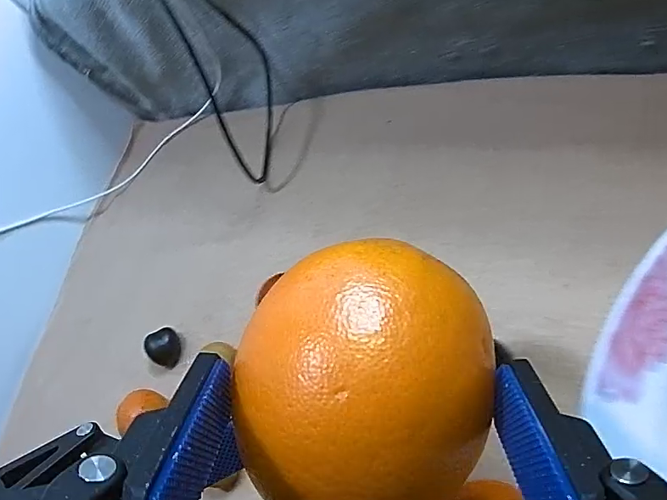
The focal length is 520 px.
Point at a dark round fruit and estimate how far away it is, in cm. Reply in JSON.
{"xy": [165, 343], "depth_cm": 29.8}
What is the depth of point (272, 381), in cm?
10.1
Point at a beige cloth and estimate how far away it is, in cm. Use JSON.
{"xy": [543, 186], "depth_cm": 22.2}
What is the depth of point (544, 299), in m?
0.196
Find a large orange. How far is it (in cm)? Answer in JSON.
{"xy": [363, 366], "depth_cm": 9.4}
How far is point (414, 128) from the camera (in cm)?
28.5
